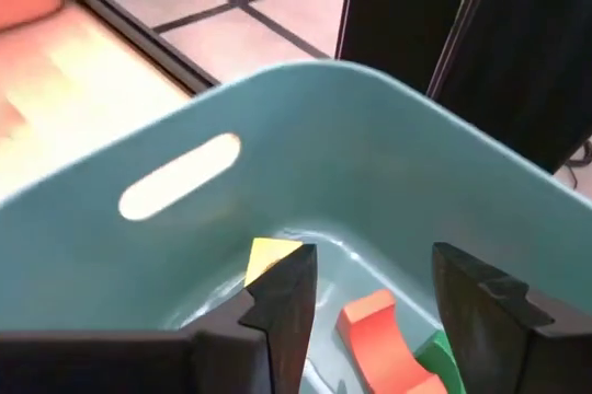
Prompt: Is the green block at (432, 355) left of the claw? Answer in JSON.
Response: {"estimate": false}

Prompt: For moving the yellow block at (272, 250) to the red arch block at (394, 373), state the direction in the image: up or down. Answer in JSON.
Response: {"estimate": "down"}

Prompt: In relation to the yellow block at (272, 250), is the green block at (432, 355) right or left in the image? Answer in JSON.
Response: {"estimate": "right"}

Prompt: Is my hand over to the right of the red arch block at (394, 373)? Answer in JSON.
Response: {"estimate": false}

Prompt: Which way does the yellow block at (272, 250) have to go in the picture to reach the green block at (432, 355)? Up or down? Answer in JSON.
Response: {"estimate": "down"}

